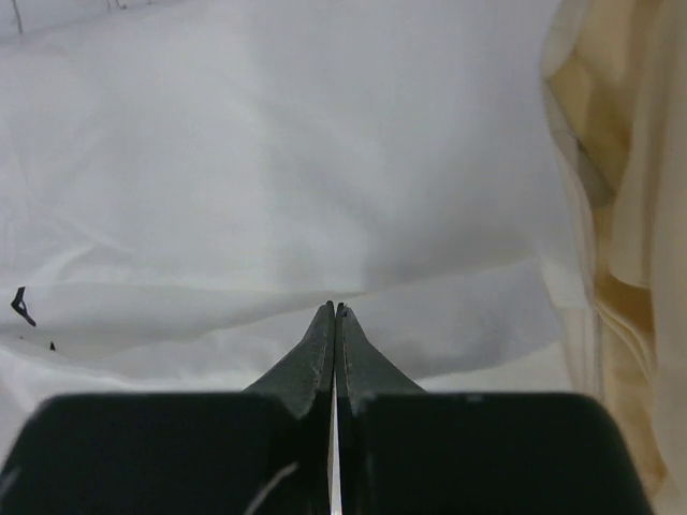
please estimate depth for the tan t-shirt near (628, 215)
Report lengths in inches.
4.6 inches
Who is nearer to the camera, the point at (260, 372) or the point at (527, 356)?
the point at (527, 356)
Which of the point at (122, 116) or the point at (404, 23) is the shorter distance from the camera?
the point at (404, 23)
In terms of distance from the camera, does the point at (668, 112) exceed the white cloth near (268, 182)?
no
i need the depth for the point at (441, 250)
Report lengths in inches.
6.6 inches
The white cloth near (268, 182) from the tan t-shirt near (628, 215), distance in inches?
5.1 inches
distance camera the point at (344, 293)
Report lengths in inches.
7.2 inches
